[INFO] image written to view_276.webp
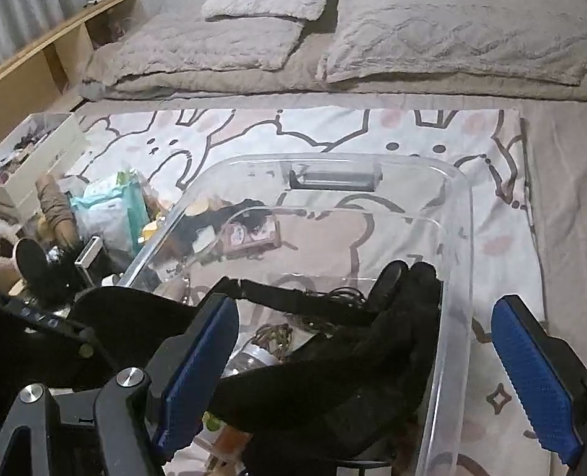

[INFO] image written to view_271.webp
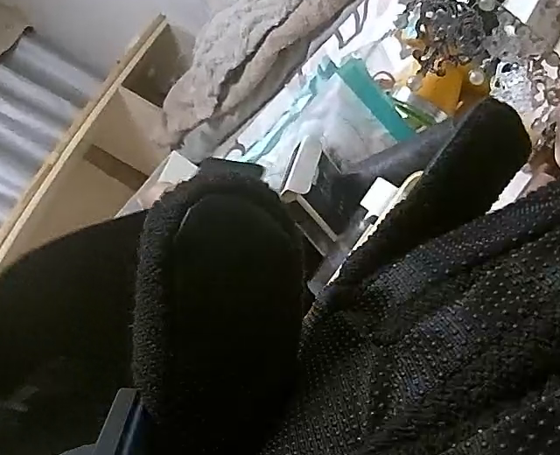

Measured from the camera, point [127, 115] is 134.3 centimeters away.
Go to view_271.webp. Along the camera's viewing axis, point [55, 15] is 155.4 centimeters out.
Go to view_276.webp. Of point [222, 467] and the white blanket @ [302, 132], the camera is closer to point [222, 467].
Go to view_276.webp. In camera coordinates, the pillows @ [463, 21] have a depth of 68.4 centimeters.
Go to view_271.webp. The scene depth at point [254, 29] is 98.3 centimeters.
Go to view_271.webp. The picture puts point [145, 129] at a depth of 137.2 centimeters.
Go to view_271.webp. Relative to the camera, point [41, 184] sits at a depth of 106.6 centimeters.
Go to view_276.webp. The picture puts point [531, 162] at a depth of 53.3 centimeters.
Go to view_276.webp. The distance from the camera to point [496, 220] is 48.4 centimeters.
